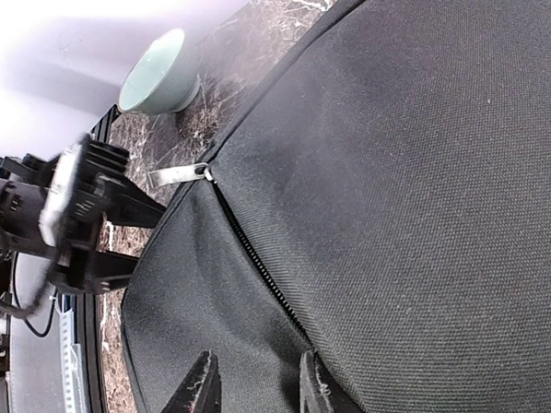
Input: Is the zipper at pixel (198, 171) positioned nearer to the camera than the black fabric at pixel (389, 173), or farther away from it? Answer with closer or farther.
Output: Farther
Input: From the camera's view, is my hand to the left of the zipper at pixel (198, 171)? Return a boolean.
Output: False
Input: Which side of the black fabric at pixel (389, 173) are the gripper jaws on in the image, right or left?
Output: Left
